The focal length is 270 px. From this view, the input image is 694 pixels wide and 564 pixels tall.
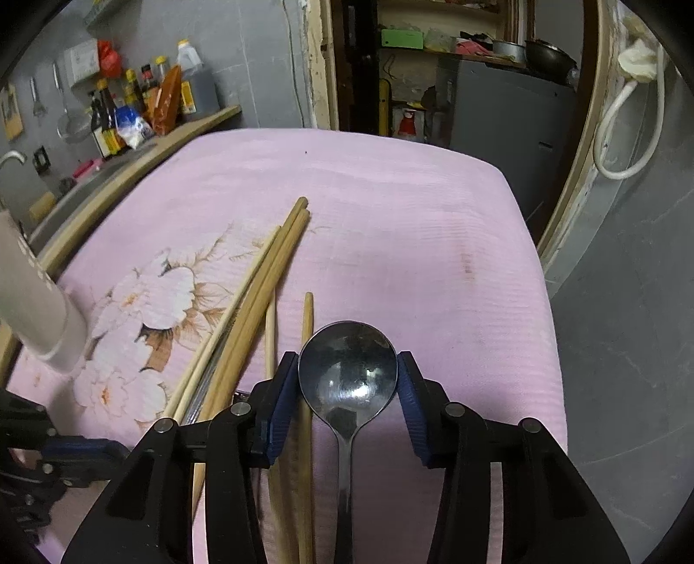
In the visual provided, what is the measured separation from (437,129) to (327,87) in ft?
2.731

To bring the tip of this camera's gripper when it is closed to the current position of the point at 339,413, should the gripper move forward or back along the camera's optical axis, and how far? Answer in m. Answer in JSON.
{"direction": "back", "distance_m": 0.029}

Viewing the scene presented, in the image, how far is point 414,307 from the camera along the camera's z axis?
0.448 ft

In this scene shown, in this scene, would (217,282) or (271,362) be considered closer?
(271,362)

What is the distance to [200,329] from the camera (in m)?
0.140

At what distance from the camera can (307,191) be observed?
0.697 feet

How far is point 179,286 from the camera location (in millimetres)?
158

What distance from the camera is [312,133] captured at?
290 mm

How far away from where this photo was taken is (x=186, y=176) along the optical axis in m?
0.260

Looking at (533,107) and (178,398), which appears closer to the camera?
(178,398)

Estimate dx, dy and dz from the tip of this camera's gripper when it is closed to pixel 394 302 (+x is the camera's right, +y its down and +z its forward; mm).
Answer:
(25, -30, 12)

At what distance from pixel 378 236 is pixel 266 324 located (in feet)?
0.304

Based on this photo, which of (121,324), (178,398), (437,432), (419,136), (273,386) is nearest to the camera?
(437,432)

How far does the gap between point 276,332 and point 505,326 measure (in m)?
0.122

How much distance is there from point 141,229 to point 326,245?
0.199 metres

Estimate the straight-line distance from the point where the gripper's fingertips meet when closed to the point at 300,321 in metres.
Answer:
0.032

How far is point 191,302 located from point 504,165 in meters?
1.100

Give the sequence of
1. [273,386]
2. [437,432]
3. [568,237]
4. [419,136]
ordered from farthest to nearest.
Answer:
[419,136] > [568,237] > [273,386] > [437,432]

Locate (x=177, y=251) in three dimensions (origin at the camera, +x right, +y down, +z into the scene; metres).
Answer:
(-0.131, -0.030, 0.180)

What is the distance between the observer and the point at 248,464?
62mm

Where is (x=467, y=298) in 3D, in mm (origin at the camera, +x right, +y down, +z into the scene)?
(67, 5, 136)

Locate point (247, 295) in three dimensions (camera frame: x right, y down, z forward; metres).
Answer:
(-0.057, 0.003, 0.149)

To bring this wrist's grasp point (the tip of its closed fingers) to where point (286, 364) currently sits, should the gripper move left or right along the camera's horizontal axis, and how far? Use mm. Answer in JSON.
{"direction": "left", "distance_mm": 25}

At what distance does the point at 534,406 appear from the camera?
0.308ft

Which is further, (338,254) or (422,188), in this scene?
(422,188)

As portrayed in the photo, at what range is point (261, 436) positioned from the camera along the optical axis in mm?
68
